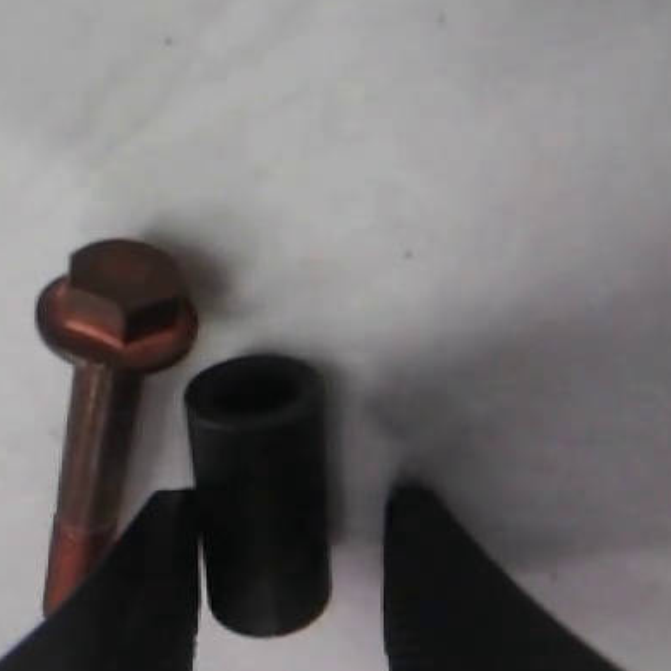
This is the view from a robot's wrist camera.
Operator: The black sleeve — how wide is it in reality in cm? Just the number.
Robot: 1.7
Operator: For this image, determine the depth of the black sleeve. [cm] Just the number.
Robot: 10.1
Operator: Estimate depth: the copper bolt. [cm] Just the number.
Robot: 11.0
